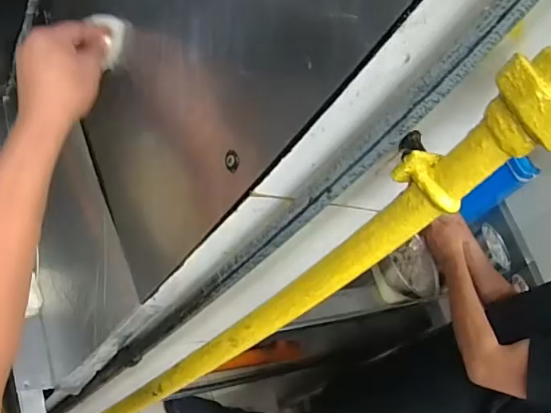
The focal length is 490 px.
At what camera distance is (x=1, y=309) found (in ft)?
0.979

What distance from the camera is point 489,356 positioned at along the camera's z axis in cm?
83.8

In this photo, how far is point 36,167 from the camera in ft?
1.118

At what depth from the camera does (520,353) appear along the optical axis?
2.671ft

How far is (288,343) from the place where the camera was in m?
1.750

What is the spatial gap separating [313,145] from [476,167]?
105 millimetres

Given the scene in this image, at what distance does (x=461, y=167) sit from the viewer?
290 millimetres

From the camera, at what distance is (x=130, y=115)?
0.543 m

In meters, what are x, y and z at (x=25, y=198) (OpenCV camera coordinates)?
(-0.184, -0.009, 0.331)

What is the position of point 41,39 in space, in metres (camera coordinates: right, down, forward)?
(-0.185, -0.146, 0.362)

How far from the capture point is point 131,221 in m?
0.556

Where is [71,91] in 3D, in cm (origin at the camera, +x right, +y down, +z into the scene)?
(-16.1, -9.8, 37.0)

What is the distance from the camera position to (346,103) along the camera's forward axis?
0.280 m
